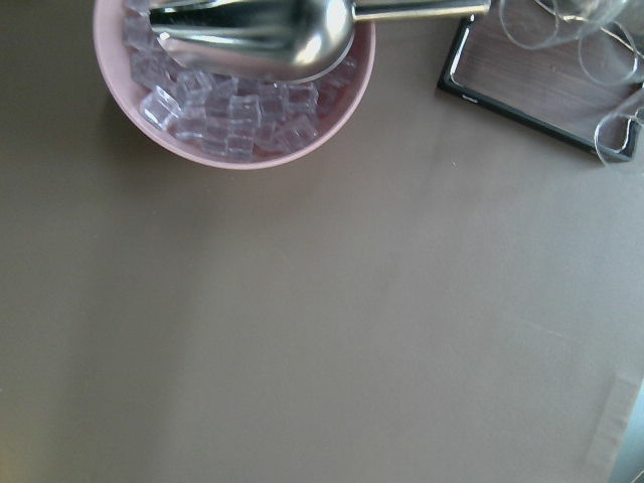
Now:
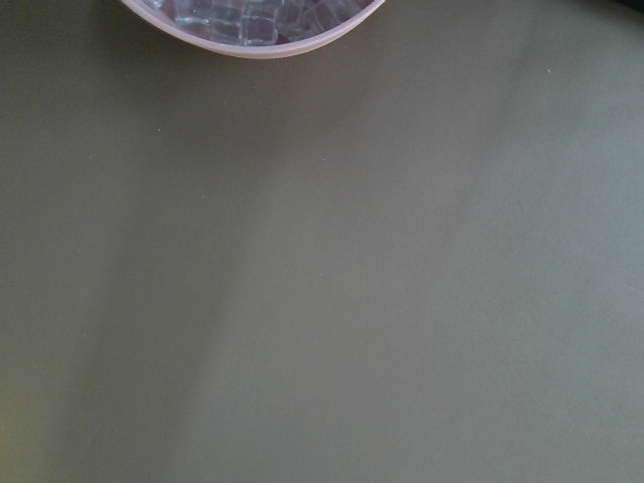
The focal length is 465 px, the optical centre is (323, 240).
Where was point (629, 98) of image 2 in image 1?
[511, 181]
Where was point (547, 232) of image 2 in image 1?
[460, 282]
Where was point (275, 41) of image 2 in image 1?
[252, 151]
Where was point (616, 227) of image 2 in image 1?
[509, 276]
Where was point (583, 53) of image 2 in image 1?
[477, 150]
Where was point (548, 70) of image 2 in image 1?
[454, 163]
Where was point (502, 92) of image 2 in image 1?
[422, 179]
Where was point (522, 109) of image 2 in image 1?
[437, 191]
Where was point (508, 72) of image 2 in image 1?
[425, 165]
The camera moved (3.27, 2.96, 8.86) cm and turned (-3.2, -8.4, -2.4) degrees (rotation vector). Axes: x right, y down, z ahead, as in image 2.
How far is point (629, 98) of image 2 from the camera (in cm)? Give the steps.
Same point in image 1: (511, 181)
Lens distortion: small
Without the rotation = (511, 181) rotated by (3.2, 8.4, 2.4) degrees = (601, 159)
Parallax in y = 159 - 98 = 61 px
Pixels from centre = 159 - 240 = -81 px
Depth = (focal length * move down - pixels from centre * move ahead) / parallax = (465 * 2.96 - (-81) * 8.86) / 61 = (1376.4 - (-717.66)) / 61 = 2094.06 / 61 = 34.3 cm
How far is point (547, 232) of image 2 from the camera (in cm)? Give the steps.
Same point in image 1: (460, 282)
Lens distortion: small
Without the rotation = (460, 282) rotated by (3.2, 8.4, 2.4) degrees = (536, 265)
Parallax in y = 265 - 232 = 33 px
Pixels from centre = 265 - 240 = 25 px
Depth = (focal length * move down - pixels from centre * move ahead) / parallax = (465 * 2.96 - 25 * 8.86) / 33 = (1376.4 - 221.5) / 33 = 1154.9 / 33 = 35.0 cm
